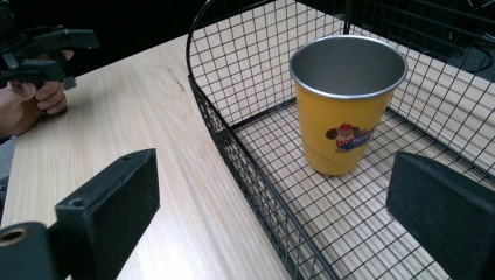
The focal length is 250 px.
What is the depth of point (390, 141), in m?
0.28
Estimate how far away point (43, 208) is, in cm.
29.6
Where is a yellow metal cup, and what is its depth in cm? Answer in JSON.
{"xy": [348, 67], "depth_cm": 23.9}
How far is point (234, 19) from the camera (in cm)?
57.2
